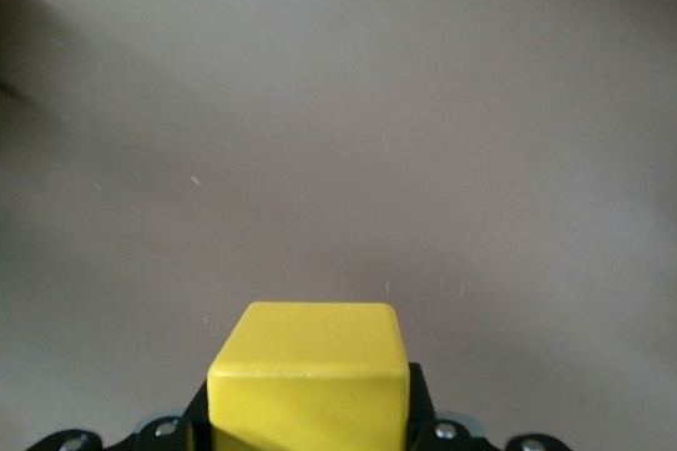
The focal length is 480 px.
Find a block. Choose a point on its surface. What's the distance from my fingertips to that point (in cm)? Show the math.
Where the fingertips would meet: at (321, 389), depth ≈ 16.4 cm
Block: at (307, 380), depth ≈ 11.6 cm
Forward = object depth - fingertip depth = 11.6 - 16.4 = -4.8 cm
Right of the fingertips ≈ 0.0 cm
Down from the fingertips ≈ -1.9 cm
Distance = √(forward² + right² + down²) = √((-4.8)² + 0.0² + (-1.9)²) = 5.2 cm
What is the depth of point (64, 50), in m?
0.48
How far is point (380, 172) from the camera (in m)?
0.48
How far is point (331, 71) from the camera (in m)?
0.47
